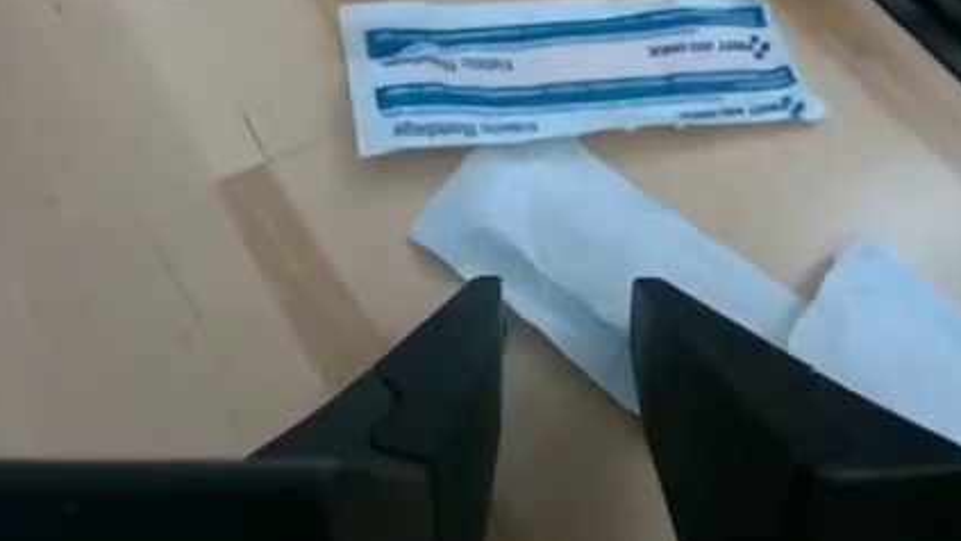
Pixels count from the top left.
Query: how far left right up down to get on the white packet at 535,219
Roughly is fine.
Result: Move 0 centimetres left and 1 centimetre up to align with the white packet at 535,219.
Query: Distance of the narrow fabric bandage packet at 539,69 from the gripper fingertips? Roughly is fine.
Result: Roughly 5 centimetres.
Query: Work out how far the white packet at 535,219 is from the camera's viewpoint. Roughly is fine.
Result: Approximately 12 centimetres.
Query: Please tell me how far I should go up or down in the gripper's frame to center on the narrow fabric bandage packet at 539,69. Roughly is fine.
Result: The up/down move of the end effector in its own frame that lines it up with the narrow fabric bandage packet at 539,69 is 3 centimetres up.
